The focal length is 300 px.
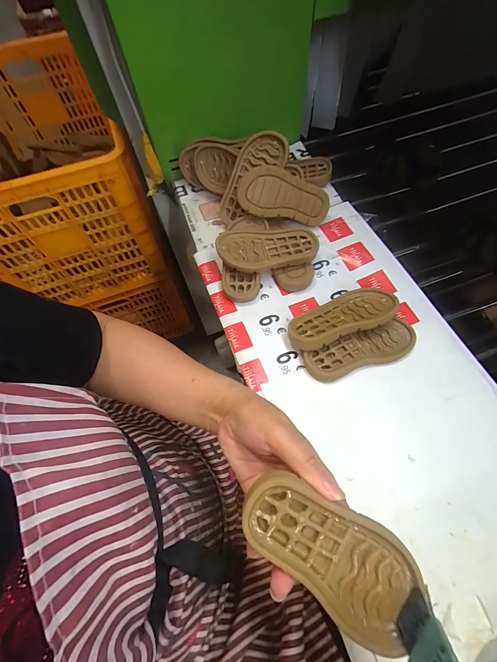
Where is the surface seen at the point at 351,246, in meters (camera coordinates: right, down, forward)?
(0.154, -0.127, 0.454)

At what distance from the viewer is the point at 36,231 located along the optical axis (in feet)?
2.264

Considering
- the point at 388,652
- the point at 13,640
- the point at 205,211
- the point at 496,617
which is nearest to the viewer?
the point at 13,640

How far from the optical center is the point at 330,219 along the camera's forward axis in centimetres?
48.0

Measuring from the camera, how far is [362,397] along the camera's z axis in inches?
13.83

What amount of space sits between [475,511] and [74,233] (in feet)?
2.873

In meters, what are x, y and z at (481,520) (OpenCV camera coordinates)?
(0.226, 0.184, 0.294)

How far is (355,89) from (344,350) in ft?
1.688

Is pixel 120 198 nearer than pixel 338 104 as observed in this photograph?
No

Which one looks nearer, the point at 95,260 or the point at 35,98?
the point at 95,260

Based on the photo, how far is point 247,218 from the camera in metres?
0.456

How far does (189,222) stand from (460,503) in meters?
0.510

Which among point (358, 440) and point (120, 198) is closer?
point (358, 440)

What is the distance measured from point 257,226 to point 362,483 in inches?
14.11

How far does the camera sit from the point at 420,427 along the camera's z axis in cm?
33.1

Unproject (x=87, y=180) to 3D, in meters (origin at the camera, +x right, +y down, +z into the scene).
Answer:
(-0.333, -0.311, 0.627)

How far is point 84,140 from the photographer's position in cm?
116.1

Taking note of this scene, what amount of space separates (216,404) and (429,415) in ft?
0.785

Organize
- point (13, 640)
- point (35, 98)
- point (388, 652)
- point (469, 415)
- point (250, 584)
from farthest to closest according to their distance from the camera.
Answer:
point (35, 98), point (250, 584), point (469, 415), point (388, 652), point (13, 640)

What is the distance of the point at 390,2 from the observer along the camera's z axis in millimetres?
428

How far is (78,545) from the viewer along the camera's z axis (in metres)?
0.160

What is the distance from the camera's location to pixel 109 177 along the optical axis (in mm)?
636

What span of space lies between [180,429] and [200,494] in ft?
0.380
